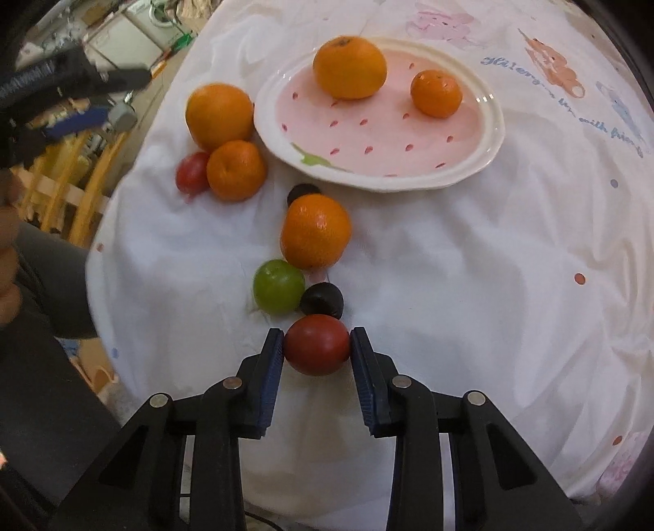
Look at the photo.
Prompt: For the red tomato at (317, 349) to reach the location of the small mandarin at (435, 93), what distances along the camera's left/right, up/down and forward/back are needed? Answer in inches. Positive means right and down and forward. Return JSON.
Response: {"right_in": 3.5, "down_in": -6.6, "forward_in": 1.2}

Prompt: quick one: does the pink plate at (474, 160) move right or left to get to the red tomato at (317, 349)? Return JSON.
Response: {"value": "left"}

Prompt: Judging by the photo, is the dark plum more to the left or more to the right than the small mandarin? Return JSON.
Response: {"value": "left"}

